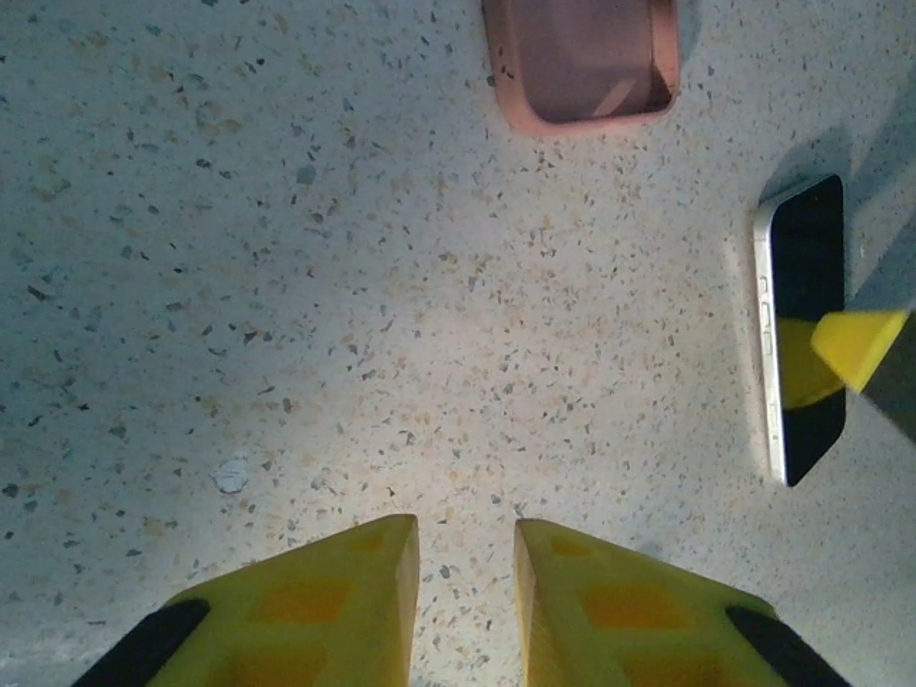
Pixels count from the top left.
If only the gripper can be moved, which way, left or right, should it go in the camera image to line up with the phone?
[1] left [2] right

2

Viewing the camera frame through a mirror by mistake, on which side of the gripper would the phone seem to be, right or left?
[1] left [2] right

1

